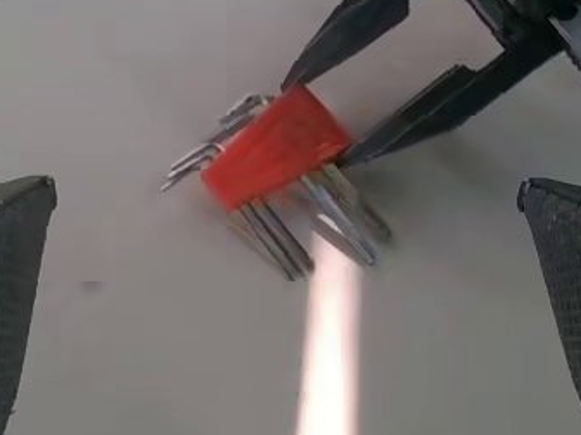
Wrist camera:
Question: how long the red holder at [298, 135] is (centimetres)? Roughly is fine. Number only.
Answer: 5

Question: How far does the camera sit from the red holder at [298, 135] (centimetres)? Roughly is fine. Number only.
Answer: 23

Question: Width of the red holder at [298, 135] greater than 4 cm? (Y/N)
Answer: N

